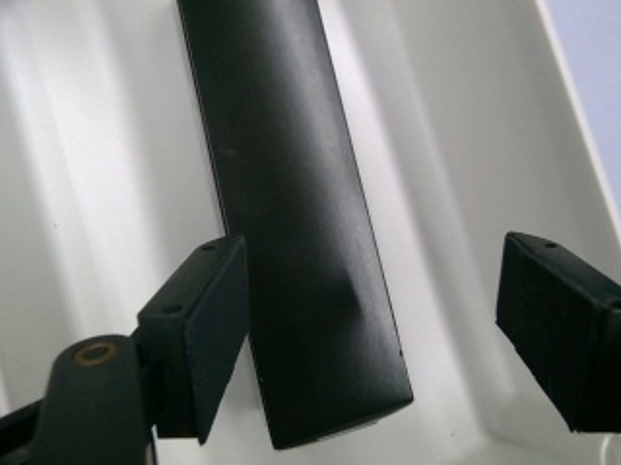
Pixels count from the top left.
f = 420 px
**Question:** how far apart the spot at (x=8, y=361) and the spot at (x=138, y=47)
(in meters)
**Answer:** about 0.133m

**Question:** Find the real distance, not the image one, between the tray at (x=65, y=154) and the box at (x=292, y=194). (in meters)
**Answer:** about 0.101m

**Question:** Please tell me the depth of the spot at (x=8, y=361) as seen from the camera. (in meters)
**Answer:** about 0.142m

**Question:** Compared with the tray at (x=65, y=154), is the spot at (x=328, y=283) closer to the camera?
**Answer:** yes

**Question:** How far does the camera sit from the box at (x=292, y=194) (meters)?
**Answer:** about 0.137m

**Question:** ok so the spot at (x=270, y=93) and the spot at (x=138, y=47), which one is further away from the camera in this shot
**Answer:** the spot at (x=138, y=47)

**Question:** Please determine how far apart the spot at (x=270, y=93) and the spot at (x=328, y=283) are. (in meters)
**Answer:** about 0.065m

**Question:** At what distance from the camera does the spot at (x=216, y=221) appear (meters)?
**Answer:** about 0.186m

